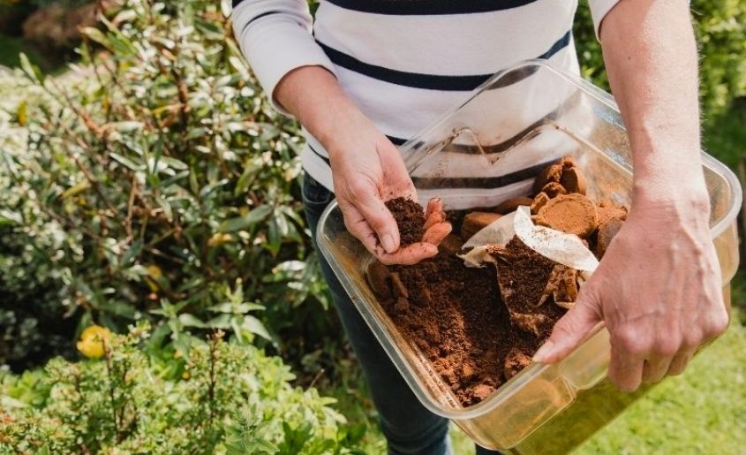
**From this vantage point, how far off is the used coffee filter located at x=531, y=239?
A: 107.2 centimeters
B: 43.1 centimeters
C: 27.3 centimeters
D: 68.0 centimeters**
A

